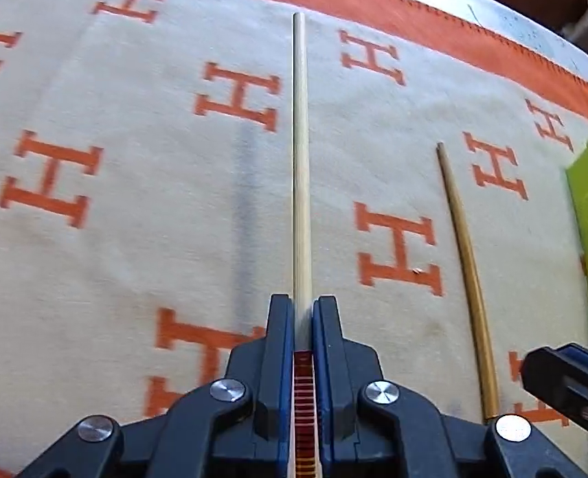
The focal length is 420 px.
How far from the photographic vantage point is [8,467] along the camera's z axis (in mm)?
118

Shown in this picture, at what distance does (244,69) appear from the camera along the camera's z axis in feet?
0.78

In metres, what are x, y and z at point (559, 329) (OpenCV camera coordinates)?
(0.160, 0.058, 0.216)

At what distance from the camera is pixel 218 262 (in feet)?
0.59

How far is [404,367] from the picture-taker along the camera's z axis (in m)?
0.18

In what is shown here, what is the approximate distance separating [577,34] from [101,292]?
1.14 metres

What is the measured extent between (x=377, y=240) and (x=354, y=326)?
47 mm

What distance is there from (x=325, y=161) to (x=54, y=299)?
0.15 meters

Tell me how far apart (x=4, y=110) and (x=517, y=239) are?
1.011ft

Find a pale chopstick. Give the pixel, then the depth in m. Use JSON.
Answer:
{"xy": [299, 150], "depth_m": 0.152}

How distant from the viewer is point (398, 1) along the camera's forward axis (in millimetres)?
328

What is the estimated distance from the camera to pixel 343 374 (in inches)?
3.40

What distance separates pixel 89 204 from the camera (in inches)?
6.90

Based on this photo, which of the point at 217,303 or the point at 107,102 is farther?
the point at 107,102

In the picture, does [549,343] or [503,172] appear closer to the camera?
[549,343]

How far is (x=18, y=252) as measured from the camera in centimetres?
15.6

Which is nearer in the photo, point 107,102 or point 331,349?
point 331,349

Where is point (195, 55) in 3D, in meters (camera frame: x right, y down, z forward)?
(-0.060, -0.109, 0.232)
